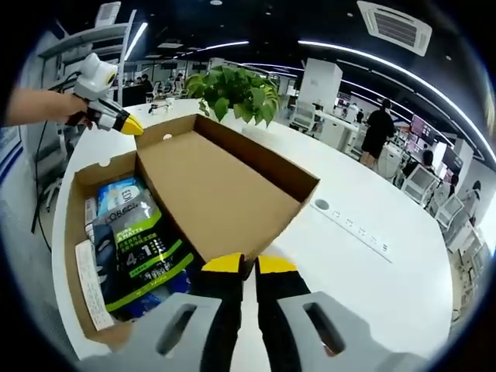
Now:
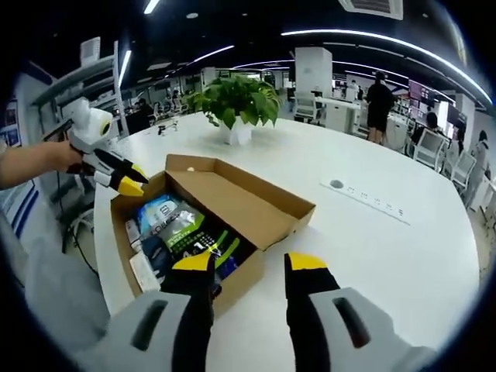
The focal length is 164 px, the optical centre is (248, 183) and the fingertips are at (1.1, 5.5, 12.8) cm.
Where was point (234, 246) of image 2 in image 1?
[187, 261]
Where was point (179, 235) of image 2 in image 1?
[129, 231]
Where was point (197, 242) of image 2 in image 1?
[146, 245]
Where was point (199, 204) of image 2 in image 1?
[158, 197]
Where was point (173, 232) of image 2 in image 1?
[124, 225]
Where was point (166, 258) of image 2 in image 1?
[110, 254]
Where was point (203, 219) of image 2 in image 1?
[159, 218]
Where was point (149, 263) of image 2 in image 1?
[93, 256]
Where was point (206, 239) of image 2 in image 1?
[157, 244]
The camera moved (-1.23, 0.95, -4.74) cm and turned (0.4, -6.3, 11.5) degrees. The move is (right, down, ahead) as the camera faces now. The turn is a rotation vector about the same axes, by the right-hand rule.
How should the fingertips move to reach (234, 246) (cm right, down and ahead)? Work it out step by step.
Match in image 1: (187, 261)
Lens distortion: too large to triangulate
Depth ≈ 19.5 cm
Right of the camera ≈ -1.8 cm
Down from the camera ≈ 7.9 cm
Offset = (right, down, depth) - fingertips = (-1.8, 7.9, 19.5) - (1.1, 5.5, 12.8) = (-2.9, 2.4, 6.7) cm
Would closing now pinch that exact spot? no
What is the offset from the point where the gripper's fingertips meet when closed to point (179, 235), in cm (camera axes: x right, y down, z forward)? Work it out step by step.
Match in image 1: (129, 231)
Lens distortion: too large to triangulate
Depth ≈ 22.0 cm
Right of the camera ≈ -10.3 cm
Down from the camera ≈ 7.9 cm
Offset = (right, down, depth) - fingertips = (-10.3, 7.9, 22.0) - (1.1, 5.5, 12.8) = (-11.4, 2.4, 9.2) cm
Would closing now pinch that exact spot? no
